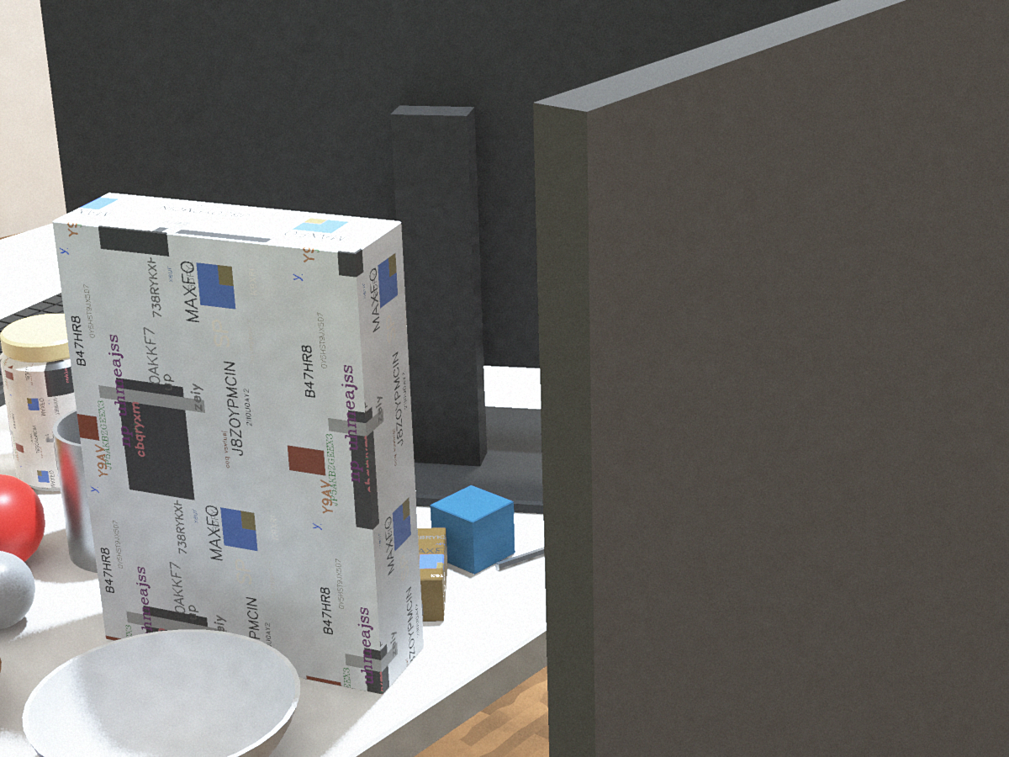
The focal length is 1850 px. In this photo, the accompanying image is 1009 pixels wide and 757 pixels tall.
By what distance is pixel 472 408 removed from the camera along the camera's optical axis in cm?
137.9

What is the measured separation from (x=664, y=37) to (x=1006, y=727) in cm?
55.3

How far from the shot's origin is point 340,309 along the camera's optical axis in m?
1.032

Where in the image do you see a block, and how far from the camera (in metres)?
[475, 527], 1.248 metres

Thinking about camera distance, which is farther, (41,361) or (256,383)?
(41,361)

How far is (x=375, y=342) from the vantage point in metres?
1.053

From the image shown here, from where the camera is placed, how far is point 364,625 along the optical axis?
1.108 metres

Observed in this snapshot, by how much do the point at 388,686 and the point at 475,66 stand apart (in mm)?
448

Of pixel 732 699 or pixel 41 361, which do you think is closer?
pixel 732 699

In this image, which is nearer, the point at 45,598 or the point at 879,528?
the point at 879,528

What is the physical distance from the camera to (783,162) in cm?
63.2

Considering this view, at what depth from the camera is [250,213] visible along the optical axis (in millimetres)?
1088

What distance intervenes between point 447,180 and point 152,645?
404mm

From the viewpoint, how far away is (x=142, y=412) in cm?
111.3

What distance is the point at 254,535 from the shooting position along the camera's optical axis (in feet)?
3.658

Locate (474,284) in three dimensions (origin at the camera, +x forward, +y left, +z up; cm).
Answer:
(134.5, 2.2, 6.8)

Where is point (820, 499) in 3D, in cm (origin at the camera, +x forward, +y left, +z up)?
(71.0, -12.1, -4.6)

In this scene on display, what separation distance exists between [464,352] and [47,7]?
1.296 ft
